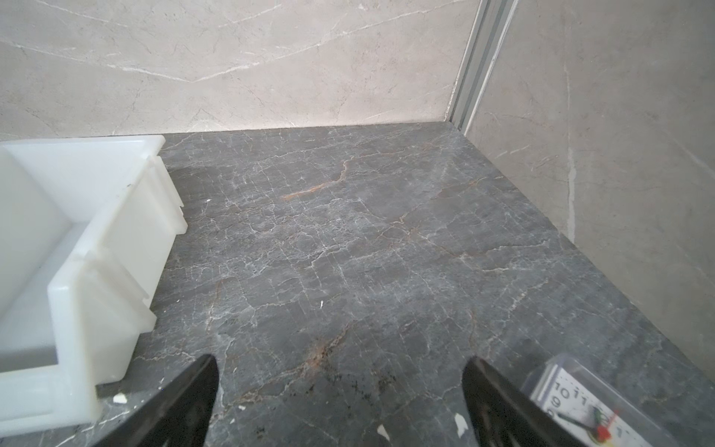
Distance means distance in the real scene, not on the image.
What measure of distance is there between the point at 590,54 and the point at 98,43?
0.60 meters

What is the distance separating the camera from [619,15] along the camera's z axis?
248 mm

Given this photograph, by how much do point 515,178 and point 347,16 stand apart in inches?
13.03

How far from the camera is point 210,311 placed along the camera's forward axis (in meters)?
0.19

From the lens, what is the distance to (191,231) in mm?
244

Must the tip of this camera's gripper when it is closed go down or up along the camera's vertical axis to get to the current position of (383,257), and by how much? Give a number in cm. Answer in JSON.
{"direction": "up", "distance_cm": 2.0}

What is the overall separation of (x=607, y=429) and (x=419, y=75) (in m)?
0.44

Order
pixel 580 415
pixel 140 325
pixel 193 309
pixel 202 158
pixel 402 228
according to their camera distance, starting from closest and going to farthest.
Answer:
pixel 580 415 → pixel 140 325 → pixel 193 309 → pixel 402 228 → pixel 202 158

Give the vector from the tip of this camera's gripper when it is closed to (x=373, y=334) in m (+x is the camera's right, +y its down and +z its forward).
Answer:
(0.023, 0.026, 0.091)

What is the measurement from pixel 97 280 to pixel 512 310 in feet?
0.91

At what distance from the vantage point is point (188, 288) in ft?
0.67

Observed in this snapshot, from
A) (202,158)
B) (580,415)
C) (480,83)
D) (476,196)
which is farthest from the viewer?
(480,83)

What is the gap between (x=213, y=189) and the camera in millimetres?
291

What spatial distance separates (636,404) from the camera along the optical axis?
0.515 feet

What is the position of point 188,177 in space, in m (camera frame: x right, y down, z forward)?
(-0.189, -0.053, 0.305)

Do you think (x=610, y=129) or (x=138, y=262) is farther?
(x=610, y=129)

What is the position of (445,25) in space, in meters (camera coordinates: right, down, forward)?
(0.156, -0.283, 0.382)

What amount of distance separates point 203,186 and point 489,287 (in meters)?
0.31

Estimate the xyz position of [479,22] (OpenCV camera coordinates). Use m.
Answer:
(0.206, -0.285, 0.378)

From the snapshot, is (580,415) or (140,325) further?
(140,325)

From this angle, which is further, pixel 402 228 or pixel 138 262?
pixel 402 228

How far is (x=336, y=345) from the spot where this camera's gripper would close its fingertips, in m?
0.09

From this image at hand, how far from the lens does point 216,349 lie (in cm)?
17.4

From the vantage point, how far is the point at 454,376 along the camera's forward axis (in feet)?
0.55

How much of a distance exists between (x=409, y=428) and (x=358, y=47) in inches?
17.08

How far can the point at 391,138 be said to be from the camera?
0.39m

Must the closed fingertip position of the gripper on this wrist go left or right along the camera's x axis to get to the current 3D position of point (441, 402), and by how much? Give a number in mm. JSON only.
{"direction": "right", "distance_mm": 63}
